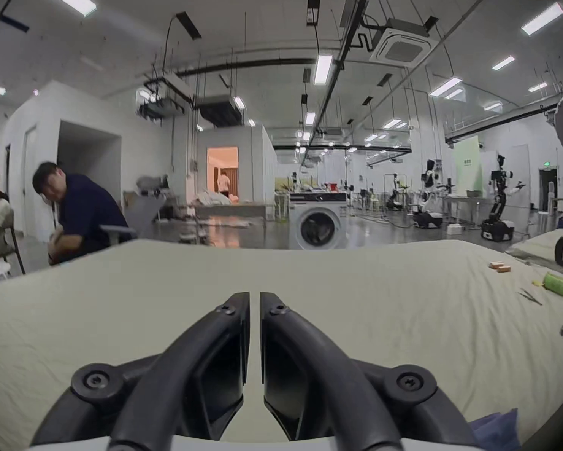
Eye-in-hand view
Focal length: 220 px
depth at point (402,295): 55.4 centimetres.
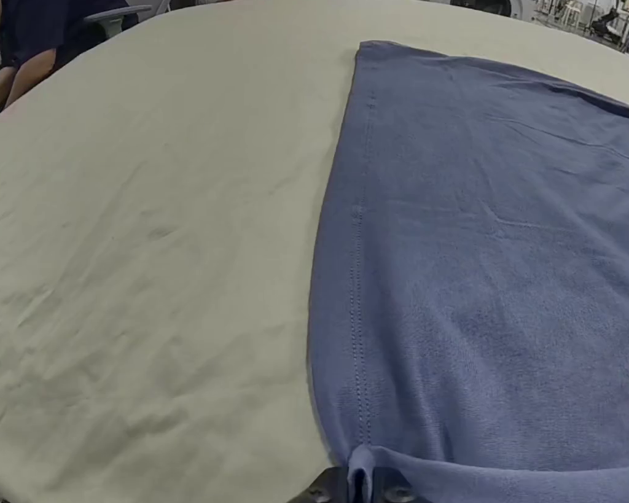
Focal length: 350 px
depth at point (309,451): 11.4 centimetres.
